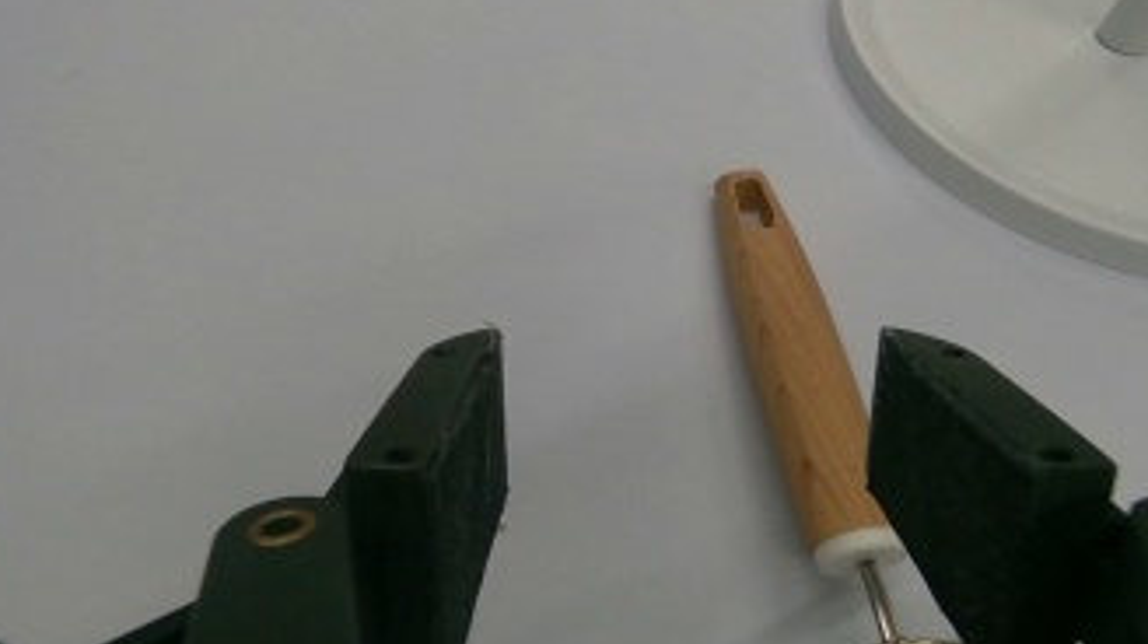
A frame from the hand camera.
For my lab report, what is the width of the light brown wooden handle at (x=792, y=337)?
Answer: About 2.1 cm
